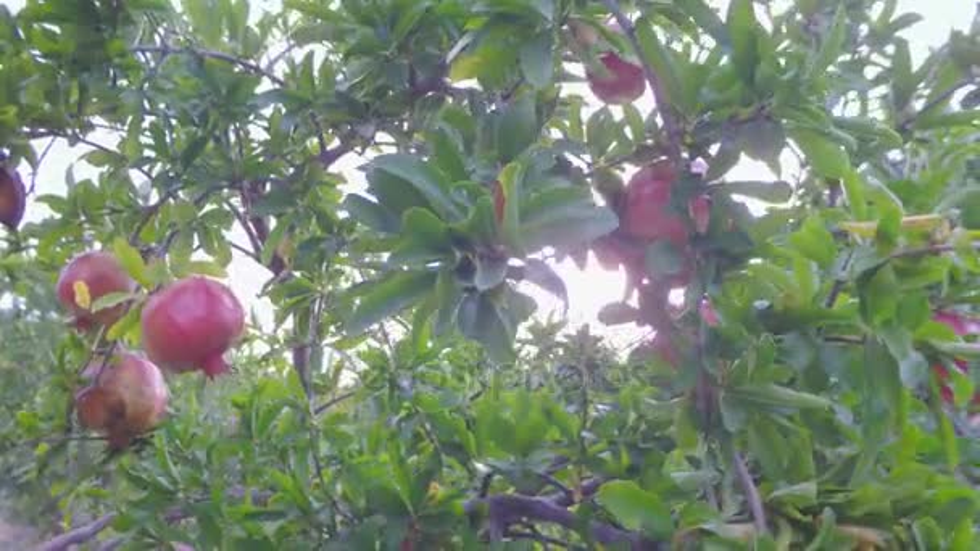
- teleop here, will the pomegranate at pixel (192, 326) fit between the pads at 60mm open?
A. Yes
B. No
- B
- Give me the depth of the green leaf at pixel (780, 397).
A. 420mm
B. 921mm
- B
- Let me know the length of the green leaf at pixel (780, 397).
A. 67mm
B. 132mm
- A
